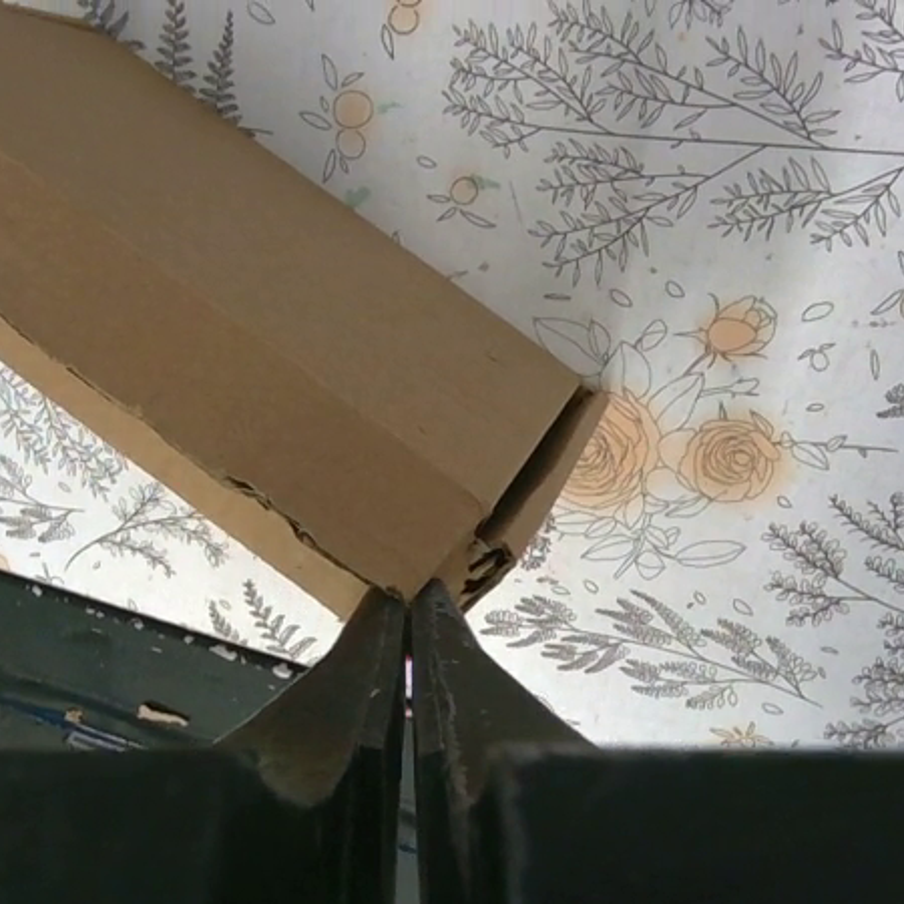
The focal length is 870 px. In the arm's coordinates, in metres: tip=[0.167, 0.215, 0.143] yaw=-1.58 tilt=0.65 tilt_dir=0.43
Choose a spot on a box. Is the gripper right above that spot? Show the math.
Box: pixel (266, 352)
Going straight down, the gripper lands at: (550, 427)
Offset right in the image ≈ -0.032 m
Offset up in the image ≈ 0.039 m
Image right, in the arm's axes = (cos(yaw), sin(yaw)) = (cos(-1.58), sin(-1.58)) = (-0.009, -1.000)
Image up, in the arm's axes = (-sin(yaw), cos(yaw)) = (1.000, -0.009)
Move = offset right × image right + offset up × image up = -0.032 × (-0.009, -1.000) + 0.039 × (1.000, -0.009) = (0.039, 0.032) m
Goal = tip + move = (0.167, 0.215) + (0.039, 0.032) = (0.206, 0.247) m
Distance to move = √(0.039² + 0.032²) = 0.050 m
Lined up (within 0.02 m)? 0.050 ≥ 0.02, so no
